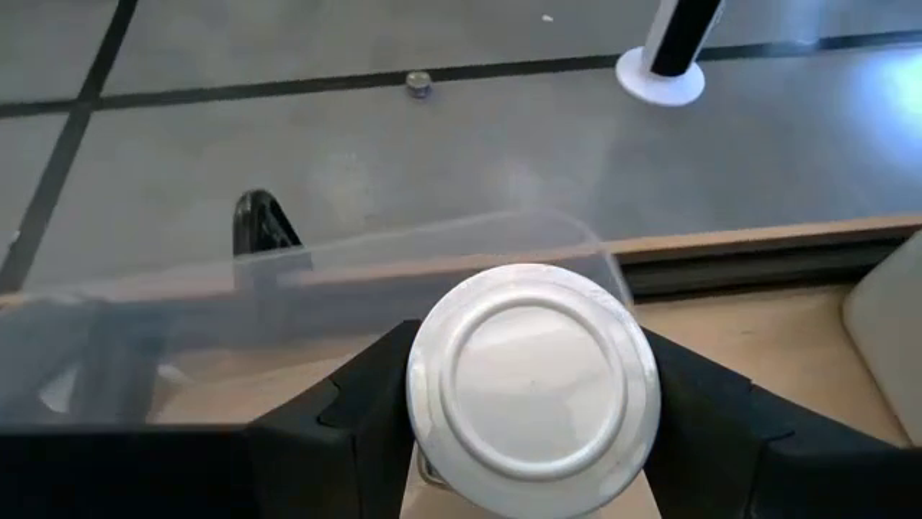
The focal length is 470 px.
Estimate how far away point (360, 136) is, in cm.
144.0
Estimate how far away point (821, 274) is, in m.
0.225
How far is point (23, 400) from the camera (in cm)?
17.4
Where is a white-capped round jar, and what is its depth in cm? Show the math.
Location: (533, 382)
Opposite edges: (408, 390), (659, 390)
Apparent span = 659 - 408 = 251 px
Real span ≈ 4.3 cm
Depth = focal length × real span / apparent span = 470 × 4.3 / 251 = 8.1 cm
